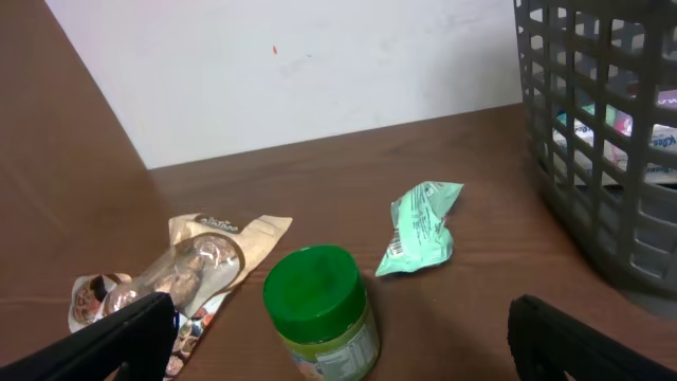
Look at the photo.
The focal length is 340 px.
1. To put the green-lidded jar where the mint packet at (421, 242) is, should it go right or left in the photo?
Right
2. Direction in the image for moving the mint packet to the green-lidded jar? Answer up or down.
Down
